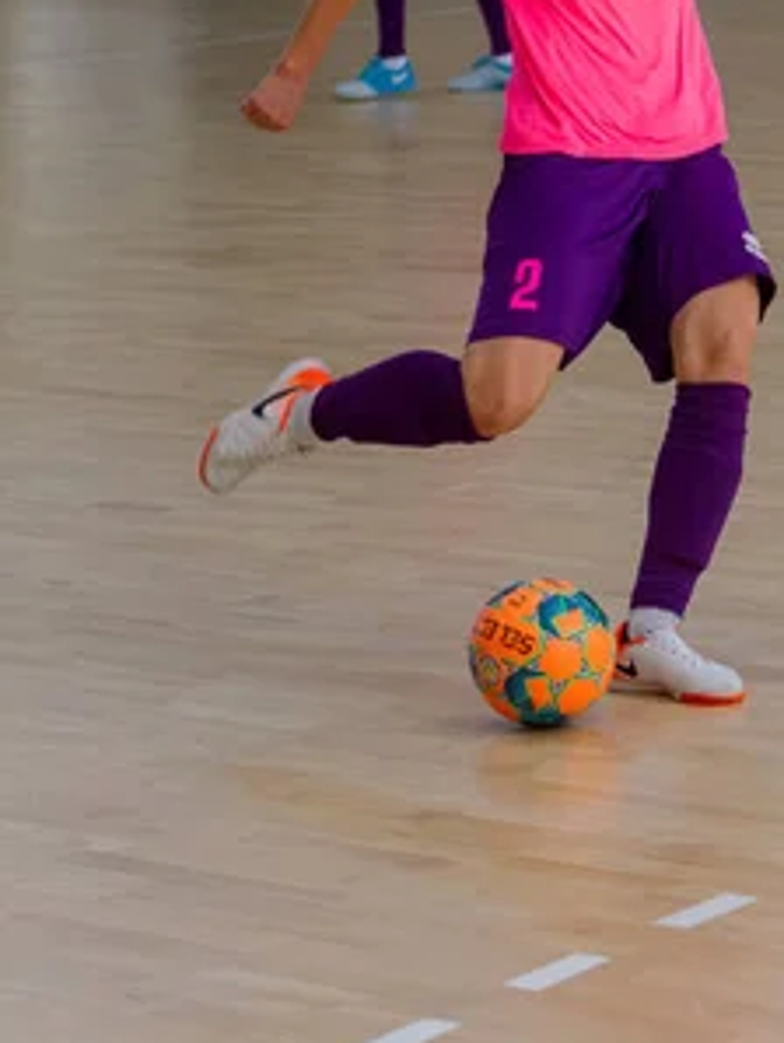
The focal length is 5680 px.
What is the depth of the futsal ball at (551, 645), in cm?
782.6
